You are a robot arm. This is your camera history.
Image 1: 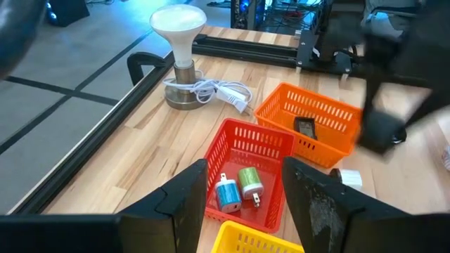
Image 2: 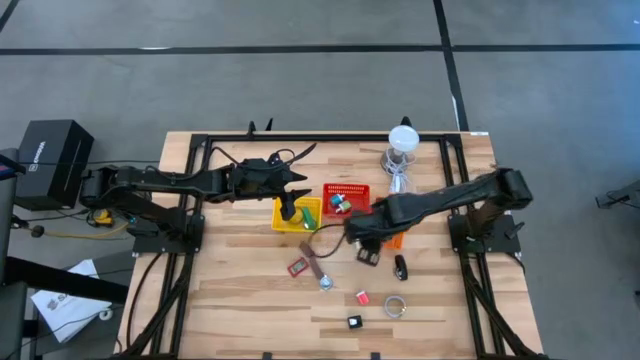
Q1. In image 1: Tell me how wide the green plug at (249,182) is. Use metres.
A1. Approximately 0.030 m.

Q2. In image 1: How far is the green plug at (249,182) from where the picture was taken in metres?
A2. It's about 0.308 m away.

